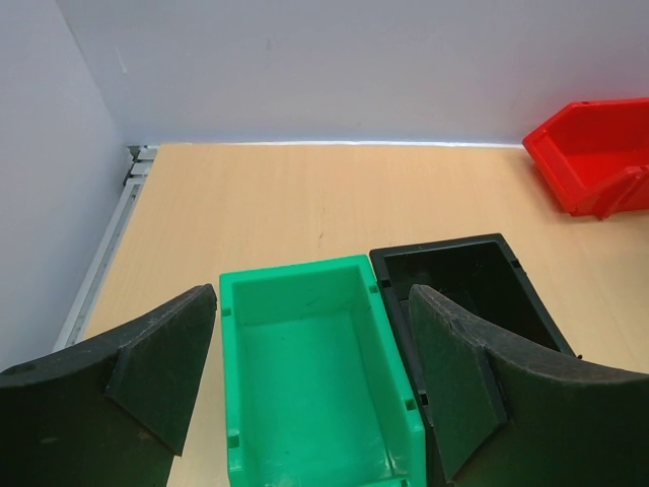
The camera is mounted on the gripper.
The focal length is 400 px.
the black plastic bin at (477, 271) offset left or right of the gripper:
5.6 in to the right
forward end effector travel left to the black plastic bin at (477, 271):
5.0 in
